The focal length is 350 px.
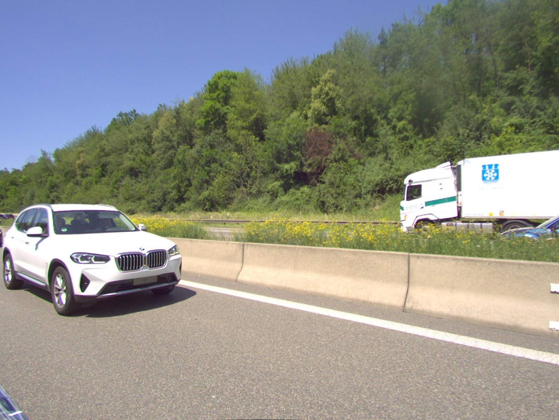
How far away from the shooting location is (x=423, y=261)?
5.18m

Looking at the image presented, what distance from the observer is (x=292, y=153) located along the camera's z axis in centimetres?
4162

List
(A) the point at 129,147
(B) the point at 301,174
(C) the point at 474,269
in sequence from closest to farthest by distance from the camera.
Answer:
(C) the point at 474,269, (B) the point at 301,174, (A) the point at 129,147

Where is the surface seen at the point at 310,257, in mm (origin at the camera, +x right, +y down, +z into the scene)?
(547, 844, 6367)

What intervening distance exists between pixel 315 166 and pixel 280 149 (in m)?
5.63

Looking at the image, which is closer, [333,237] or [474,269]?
[474,269]

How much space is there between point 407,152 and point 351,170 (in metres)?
7.81

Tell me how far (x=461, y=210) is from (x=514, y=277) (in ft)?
49.4

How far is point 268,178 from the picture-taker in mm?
45353

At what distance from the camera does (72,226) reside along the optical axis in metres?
7.85

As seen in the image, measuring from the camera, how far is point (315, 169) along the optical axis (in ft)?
136

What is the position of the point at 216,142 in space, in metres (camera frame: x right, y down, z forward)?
(-10.00, -10.32, 54.21)

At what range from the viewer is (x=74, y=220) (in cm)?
784

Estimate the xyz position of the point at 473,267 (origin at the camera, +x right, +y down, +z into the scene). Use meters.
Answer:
(2.57, 0.74, 4.75)

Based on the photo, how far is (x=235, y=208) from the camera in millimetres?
46430

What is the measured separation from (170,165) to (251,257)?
66679 mm

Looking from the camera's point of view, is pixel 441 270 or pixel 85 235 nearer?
pixel 441 270

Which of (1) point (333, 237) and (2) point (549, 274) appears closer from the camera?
(2) point (549, 274)

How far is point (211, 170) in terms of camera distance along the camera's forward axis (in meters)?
51.9

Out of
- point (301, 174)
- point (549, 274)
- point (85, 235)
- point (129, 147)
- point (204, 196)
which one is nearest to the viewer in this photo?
point (549, 274)

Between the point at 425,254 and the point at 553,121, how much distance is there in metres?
32.1

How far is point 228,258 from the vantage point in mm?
7739

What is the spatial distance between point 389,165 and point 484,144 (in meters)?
8.39
